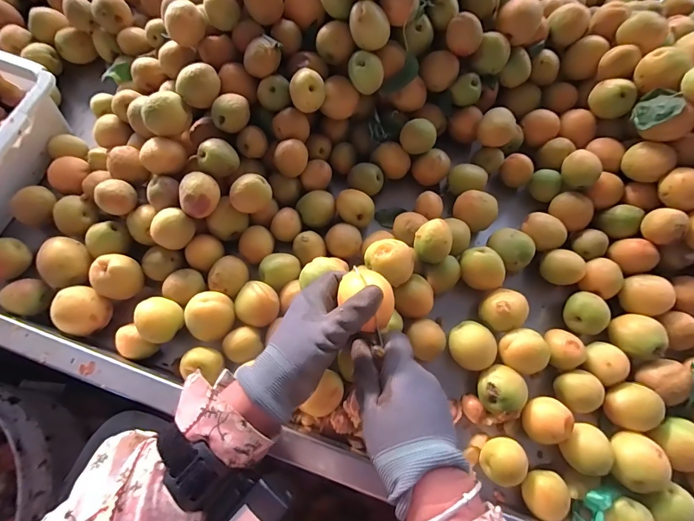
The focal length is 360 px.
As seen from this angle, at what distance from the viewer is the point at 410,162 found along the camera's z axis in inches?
18.97

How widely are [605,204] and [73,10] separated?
2.422ft

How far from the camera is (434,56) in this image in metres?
0.461

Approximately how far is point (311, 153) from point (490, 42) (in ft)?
0.859

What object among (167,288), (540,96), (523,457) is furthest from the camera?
(540,96)

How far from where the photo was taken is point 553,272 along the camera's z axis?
430 millimetres

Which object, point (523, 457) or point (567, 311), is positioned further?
point (567, 311)

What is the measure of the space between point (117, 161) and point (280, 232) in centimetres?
20.2

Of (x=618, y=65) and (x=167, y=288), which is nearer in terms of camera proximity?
(x=167, y=288)

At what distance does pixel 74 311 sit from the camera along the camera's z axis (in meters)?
0.381

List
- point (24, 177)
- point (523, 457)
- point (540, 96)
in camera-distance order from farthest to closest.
1. point (540, 96)
2. point (24, 177)
3. point (523, 457)

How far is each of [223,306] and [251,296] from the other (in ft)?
0.099

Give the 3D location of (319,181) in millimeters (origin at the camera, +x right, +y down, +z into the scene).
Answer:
(-35, -99, 457)

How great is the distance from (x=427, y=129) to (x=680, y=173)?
0.292 meters

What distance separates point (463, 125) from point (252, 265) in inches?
13.16

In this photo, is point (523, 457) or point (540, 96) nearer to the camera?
point (523, 457)

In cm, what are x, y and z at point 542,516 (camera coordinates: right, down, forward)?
(18.7, 24.4, 34.8)

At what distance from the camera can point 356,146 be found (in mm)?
480

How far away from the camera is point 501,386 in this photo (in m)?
0.371

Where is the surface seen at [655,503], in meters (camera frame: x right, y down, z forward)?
(0.299, 0.236, 0.353)

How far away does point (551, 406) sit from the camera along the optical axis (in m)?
0.366

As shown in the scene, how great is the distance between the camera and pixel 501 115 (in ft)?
1.492

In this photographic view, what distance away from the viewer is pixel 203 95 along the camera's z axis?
0.416m
